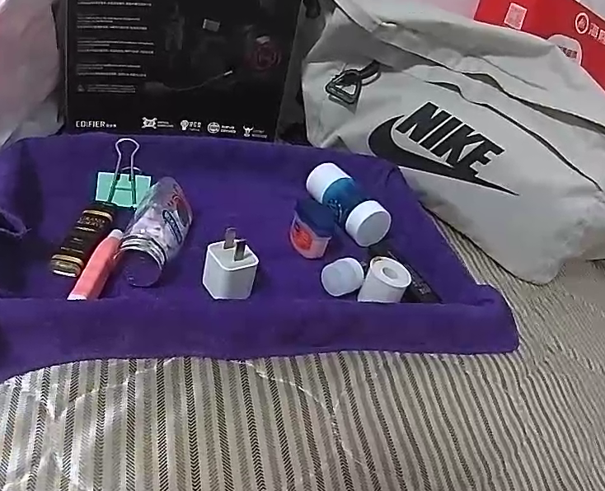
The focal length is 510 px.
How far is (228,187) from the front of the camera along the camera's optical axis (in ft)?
1.408

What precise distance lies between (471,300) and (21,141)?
36.7 cm

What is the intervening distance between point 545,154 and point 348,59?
20.6 cm

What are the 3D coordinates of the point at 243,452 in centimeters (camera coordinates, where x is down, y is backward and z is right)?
(10.3, -23.8, -2.7)

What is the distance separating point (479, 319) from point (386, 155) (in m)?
0.202

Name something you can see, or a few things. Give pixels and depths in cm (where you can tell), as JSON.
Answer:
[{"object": "binder clip", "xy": [125, 177], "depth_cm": 36.8}, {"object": "pink tube", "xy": [94, 276], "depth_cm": 28.3}, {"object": "clear bottle", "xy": [162, 231]}, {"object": "purple towel", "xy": [220, 334], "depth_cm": 27.0}, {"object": "black box", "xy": [183, 29], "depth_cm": 42.8}, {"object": "blue-and-white jar", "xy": [344, 198], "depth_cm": 40.8}]

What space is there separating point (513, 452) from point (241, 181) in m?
0.302

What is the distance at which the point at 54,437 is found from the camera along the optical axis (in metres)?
0.212

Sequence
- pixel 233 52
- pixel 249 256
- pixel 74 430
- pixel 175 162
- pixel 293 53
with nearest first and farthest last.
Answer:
pixel 74 430 → pixel 249 256 → pixel 175 162 → pixel 233 52 → pixel 293 53

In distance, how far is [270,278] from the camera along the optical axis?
1.133ft

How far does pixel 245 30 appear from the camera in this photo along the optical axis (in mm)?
445

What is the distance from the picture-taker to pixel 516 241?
445 millimetres

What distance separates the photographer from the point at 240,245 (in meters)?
0.302

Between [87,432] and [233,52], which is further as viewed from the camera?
[233,52]

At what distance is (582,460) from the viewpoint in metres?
0.302

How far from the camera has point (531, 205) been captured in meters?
0.424

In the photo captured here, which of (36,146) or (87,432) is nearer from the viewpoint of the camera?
(87,432)

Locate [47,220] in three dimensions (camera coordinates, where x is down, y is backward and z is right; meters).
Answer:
(-0.024, -0.338, -0.183)
